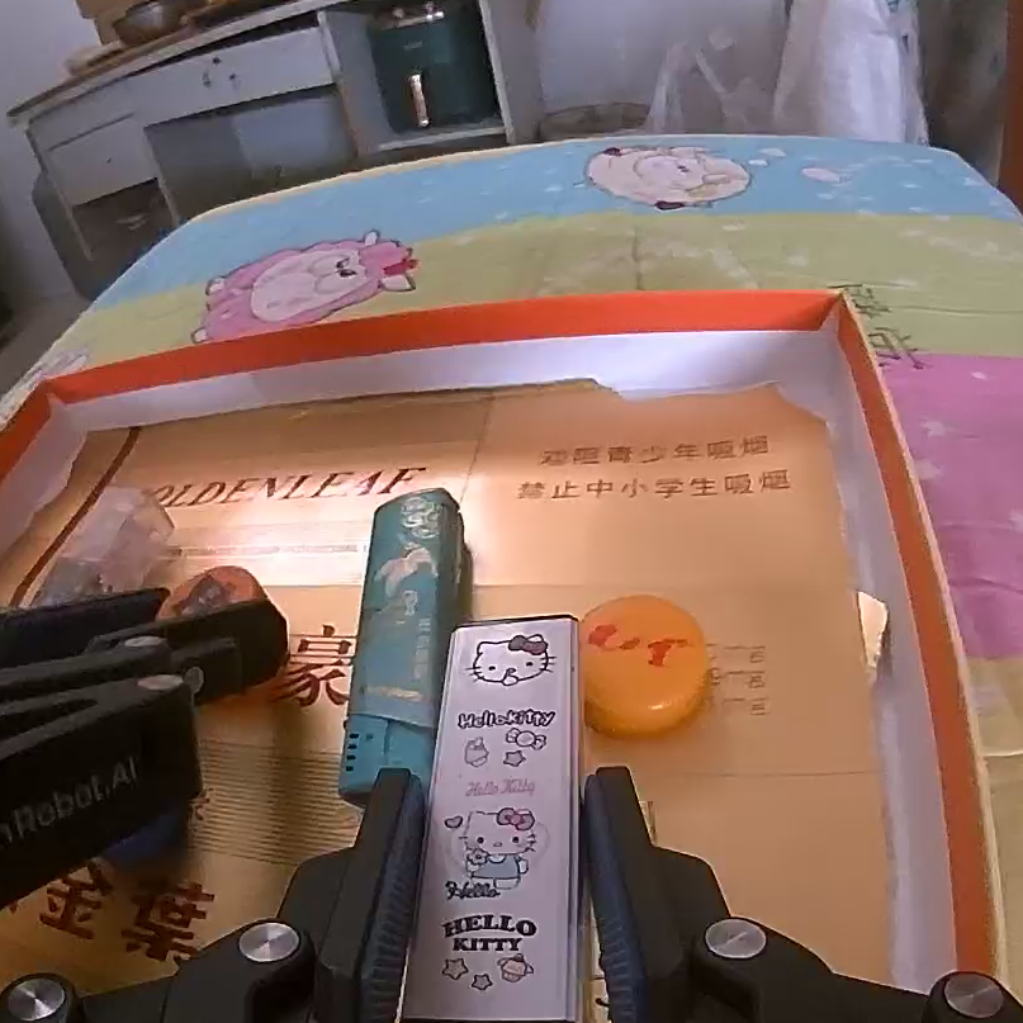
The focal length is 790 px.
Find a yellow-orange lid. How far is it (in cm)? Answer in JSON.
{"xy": [639, 644], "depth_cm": 15.8}
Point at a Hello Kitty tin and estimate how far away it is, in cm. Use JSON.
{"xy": [492, 976], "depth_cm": 9.6}
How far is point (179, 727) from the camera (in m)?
0.104
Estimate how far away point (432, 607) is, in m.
0.174
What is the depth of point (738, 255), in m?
0.299
